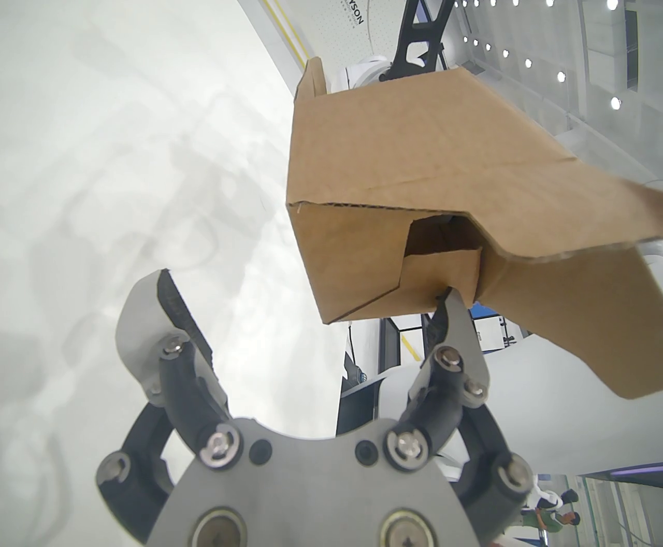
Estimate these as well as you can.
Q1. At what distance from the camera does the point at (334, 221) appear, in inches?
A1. I'd say 2.9 in.

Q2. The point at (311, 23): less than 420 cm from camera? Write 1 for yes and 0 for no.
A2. 1

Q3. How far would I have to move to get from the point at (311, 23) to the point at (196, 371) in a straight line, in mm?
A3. Estimated: 3120 mm.

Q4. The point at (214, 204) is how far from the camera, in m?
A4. 0.289 m from the camera.

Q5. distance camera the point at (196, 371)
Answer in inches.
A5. Roughly 2.8 in from the viewpoint.

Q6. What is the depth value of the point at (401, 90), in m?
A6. Roughly 0.097 m from the viewpoint.

